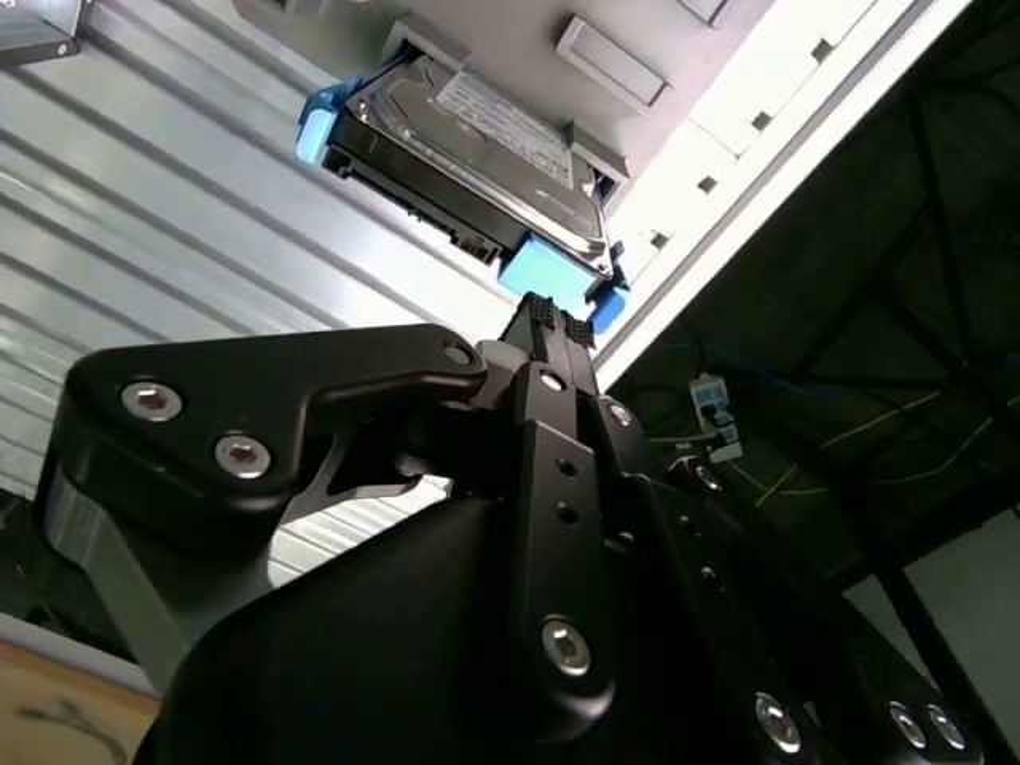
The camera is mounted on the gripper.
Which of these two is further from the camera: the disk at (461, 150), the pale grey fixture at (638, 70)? the pale grey fixture
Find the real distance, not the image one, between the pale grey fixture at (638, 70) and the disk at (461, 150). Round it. 0.14 metres
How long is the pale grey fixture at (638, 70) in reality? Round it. 0.05 metres
